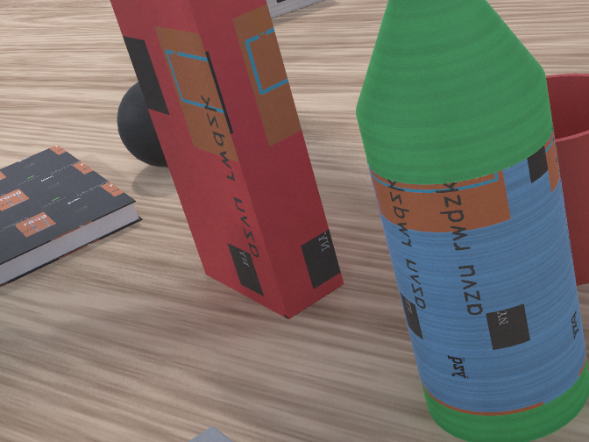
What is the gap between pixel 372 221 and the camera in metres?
0.561

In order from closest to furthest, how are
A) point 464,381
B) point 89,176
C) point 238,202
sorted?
point 464,381
point 238,202
point 89,176

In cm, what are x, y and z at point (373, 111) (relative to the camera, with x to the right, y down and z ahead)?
(2.7, -3.7, 32.8)

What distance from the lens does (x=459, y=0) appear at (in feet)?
1.027

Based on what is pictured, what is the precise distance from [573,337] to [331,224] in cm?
22.8

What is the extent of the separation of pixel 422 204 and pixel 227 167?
155 mm

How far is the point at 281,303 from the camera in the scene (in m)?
0.487

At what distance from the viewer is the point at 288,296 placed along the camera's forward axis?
0.486 m

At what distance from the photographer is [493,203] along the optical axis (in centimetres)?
32.3

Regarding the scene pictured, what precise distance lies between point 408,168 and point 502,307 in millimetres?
62

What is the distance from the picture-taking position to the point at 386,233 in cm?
35.7

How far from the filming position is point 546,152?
329 mm

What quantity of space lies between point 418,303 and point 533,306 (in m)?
0.042

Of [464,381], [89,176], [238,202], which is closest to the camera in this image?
[464,381]

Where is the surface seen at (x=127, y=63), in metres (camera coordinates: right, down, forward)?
(-0.171, -0.162, 1.001)

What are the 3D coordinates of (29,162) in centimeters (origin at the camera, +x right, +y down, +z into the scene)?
(-20.6, -4.5, 75.9)

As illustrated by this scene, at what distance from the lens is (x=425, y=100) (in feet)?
1.028

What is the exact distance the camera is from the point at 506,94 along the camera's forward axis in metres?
0.313

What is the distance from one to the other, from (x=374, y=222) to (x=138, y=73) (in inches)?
6.29

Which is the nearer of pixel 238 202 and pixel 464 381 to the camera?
pixel 464 381

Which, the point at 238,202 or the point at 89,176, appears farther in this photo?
the point at 89,176
